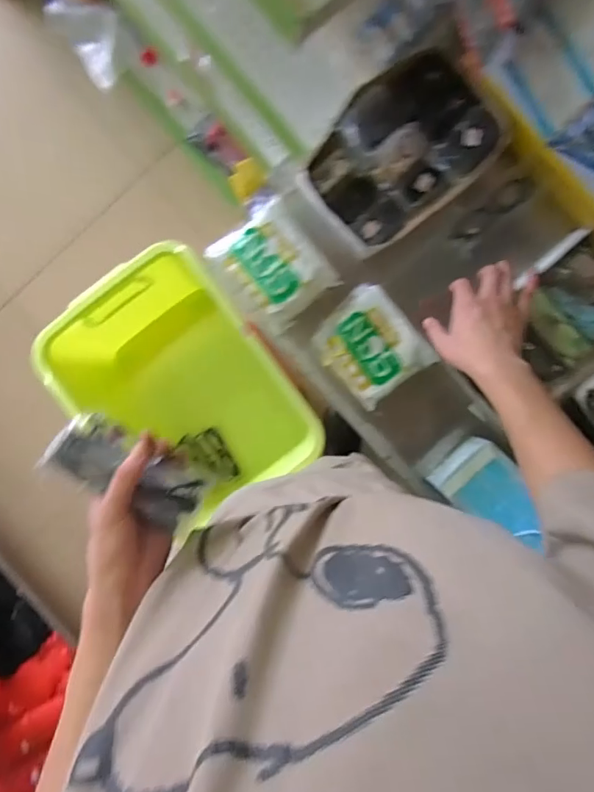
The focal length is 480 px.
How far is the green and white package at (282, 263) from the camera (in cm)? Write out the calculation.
Edges: (241, 226), (307, 308)
Actual size: about 14.9 cm
Apparent size = sqrt((307 - 241)^2 + (308 - 226)^2) = 105 px
Distance from the camera = focal length * actual size / apparent size = 480 * 14.9 / 105 = 68.1 cm
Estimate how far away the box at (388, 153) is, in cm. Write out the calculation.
Edges: (318, 212), (478, 92)
Actual size: about 29.4 cm
Apparent size = sqrt((478 - 318)^2 + (212 - 92)^2) = 200 px
Distance from the camera = focal length * actual size / apparent size = 480 * 29.4 / 200 = 70.6 cm
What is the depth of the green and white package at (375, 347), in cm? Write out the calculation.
Edges: (352, 290), (420, 371)
Actual size: about 15.7 cm
Apparent size = sqrt((420 - 352)^2 + (371 - 290)^2) = 106 px
Distance from the camera = focal length * actual size / apparent size = 480 * 15.7 / 106 = 71.1 cm
